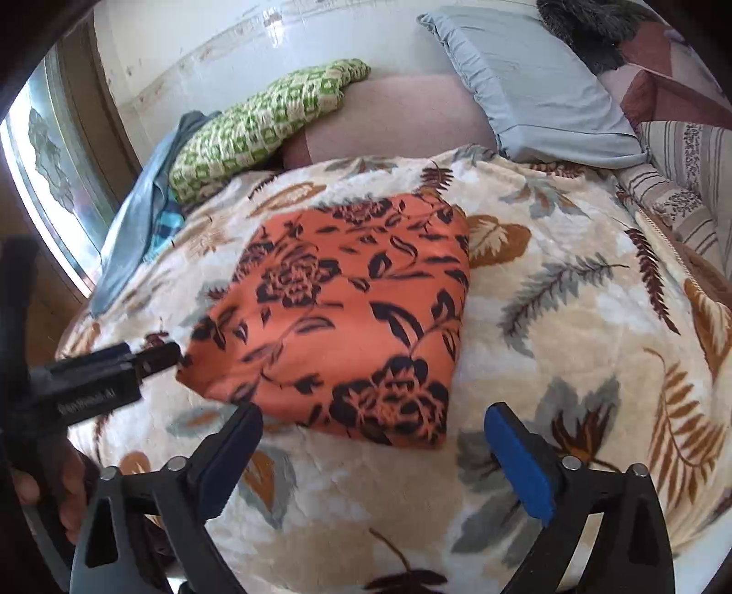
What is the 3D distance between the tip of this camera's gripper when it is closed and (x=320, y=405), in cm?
5.5

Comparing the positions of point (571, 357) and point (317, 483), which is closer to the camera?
point (317, 483)

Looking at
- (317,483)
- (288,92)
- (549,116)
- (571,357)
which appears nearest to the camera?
(317,483)

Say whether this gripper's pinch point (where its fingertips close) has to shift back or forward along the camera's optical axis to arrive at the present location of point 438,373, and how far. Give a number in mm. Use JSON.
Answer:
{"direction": "forward", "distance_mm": 40}

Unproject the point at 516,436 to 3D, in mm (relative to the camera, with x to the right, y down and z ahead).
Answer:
(51, 40, 83)

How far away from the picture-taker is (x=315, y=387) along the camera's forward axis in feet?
0.588

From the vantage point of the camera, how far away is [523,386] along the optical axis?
190mm

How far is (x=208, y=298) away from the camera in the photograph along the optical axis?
0.350m

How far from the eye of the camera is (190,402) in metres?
0.237

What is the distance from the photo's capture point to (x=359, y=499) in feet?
0.547

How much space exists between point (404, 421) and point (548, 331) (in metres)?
0.172

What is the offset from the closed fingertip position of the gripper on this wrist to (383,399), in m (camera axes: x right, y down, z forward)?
(0.006, 0.010, 0.034)

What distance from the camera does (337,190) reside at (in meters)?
0.488

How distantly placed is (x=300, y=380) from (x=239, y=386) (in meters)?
0.054

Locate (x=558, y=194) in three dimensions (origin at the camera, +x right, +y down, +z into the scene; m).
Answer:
(0.299, -0.203, 0.343)

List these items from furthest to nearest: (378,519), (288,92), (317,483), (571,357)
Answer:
(288,92), (571,357), (317,483), (378,519)

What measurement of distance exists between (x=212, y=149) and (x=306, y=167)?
0.250m

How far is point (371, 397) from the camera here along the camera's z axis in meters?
0.166

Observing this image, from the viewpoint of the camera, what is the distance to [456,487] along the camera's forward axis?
0.160 m

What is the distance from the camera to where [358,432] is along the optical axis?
0.167 meters

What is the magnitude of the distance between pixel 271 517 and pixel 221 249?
1.403 ft

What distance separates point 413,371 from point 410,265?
11.0 cm

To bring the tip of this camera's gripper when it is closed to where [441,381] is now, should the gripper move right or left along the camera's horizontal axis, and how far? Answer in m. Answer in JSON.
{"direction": "right", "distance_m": 0.042}

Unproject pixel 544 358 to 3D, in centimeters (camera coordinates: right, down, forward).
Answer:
(14.7, 3.1, 20.6)

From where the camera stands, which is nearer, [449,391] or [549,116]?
[449,391]

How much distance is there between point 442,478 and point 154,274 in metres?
0.594

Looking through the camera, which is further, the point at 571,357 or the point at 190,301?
the point at 190,301
